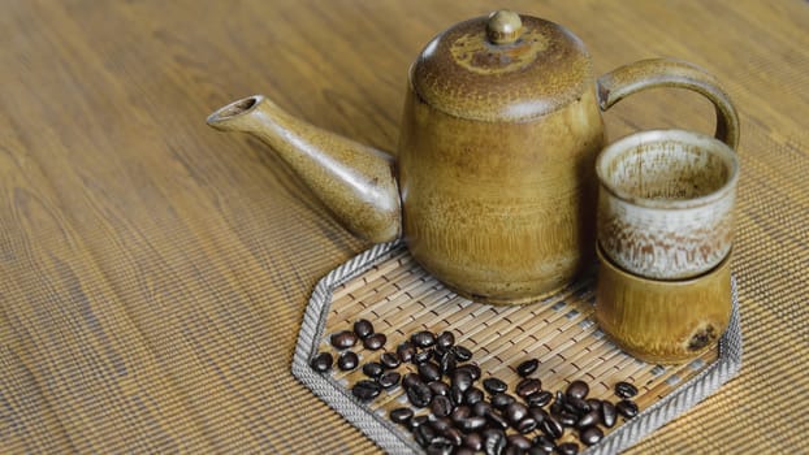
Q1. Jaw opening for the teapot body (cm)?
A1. 9.0 cm

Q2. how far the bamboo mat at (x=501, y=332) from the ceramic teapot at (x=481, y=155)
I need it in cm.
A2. 10.1 cm

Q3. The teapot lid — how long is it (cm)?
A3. 8.1 cm

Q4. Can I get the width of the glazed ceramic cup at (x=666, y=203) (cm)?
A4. 6.7 cm

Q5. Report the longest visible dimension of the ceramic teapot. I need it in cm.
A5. 24.1 cm

